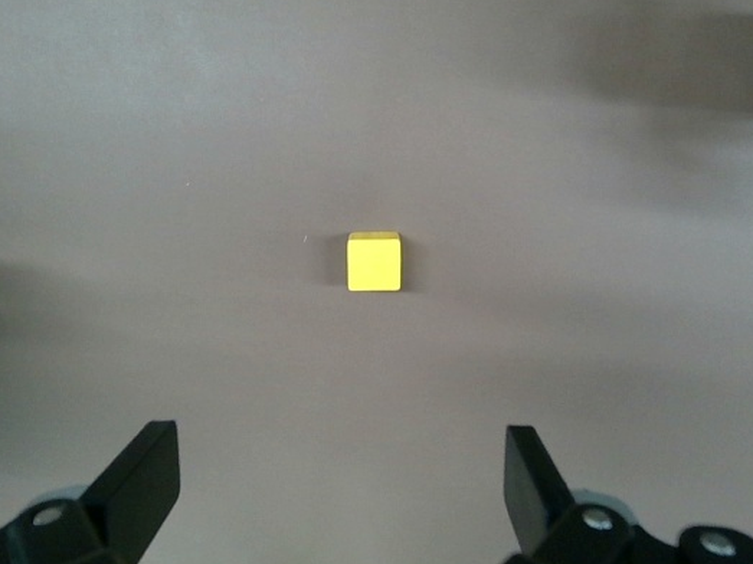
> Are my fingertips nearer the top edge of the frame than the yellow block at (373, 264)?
No.
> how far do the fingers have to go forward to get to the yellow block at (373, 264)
About 36.1 cm.
